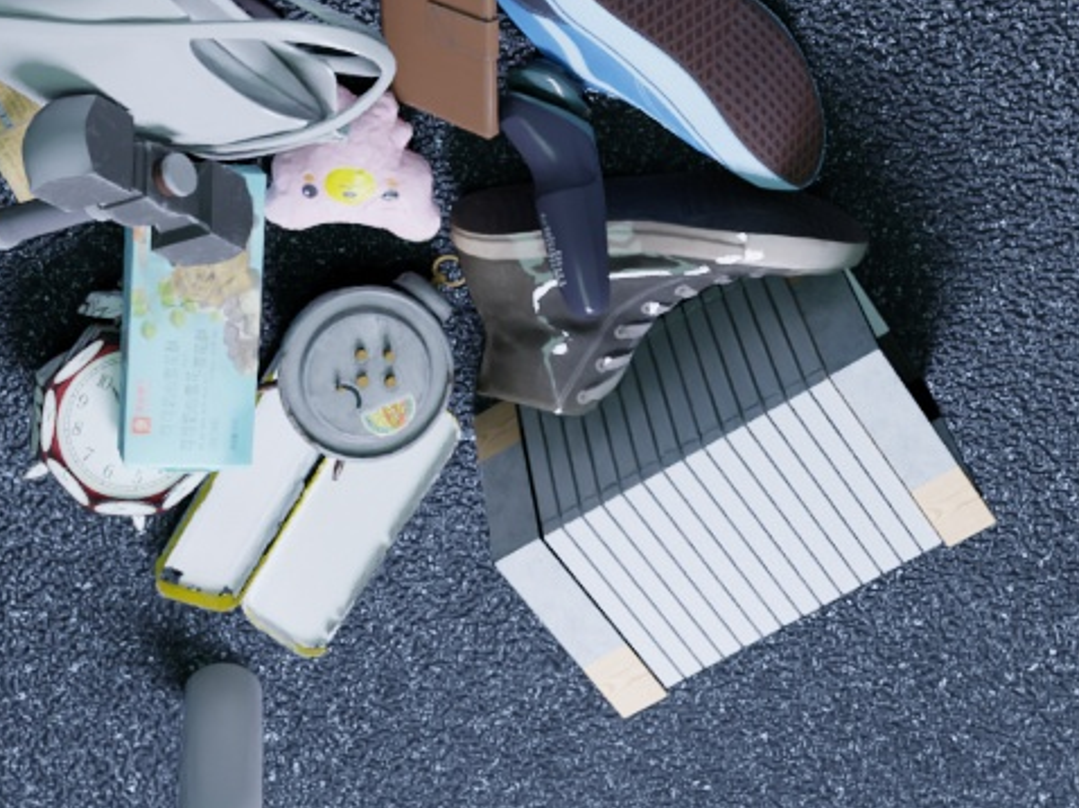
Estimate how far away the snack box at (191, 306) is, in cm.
117.8
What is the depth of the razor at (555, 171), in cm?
112.8
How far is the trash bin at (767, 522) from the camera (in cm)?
122.9
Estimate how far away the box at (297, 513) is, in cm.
129.7
